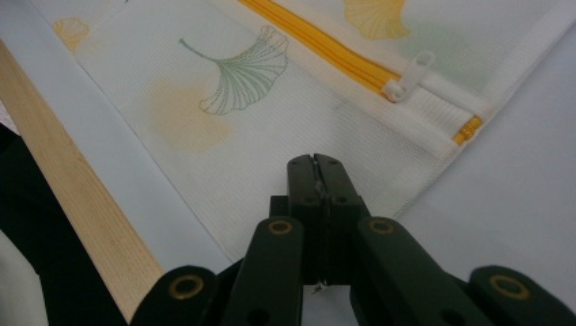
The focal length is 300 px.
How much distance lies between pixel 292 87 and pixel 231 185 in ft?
0.167

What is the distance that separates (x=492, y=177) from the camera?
0.100 metres

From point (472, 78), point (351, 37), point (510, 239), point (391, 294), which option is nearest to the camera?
point (391, 294)

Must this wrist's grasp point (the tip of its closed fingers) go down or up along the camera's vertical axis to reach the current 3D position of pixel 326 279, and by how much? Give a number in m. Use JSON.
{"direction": "down", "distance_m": 0.023}

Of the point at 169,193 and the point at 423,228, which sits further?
the point at 169,193

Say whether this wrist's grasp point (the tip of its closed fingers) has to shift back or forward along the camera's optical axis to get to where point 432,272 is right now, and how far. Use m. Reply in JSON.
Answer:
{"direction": "back", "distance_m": 0.059}

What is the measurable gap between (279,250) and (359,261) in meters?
0.020

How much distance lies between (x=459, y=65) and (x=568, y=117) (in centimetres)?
4.0

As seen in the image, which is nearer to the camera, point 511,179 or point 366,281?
point 366,281

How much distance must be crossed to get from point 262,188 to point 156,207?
50mm

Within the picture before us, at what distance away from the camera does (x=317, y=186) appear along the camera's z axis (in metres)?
0.080

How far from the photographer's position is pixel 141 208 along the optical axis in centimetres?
13.2

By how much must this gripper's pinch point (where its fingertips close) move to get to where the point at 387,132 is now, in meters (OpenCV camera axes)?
(0.030, -0.018, 0.001)

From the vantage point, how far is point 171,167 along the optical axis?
134 millimetres

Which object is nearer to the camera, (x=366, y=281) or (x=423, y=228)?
(x=366, y=281)

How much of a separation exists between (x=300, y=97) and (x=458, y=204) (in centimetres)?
7.4

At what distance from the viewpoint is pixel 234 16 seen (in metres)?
0.158

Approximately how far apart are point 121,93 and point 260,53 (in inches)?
3.13

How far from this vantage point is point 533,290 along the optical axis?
2.01 inches

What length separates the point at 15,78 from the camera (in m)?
0.187

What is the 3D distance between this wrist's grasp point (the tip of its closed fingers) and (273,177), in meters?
0.016

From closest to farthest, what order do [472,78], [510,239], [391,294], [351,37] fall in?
[391,294], [510,239], [472,78], [351,37]

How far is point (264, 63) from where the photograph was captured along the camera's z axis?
0.141 m

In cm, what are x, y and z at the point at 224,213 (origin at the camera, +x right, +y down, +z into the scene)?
(-2.5, 2.1, 12.0)

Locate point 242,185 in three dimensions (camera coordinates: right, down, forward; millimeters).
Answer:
(-19, 9, 122)

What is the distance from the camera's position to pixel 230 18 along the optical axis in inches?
6.25

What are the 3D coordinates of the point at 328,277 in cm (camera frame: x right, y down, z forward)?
(1.0, 2.9, 7.4)
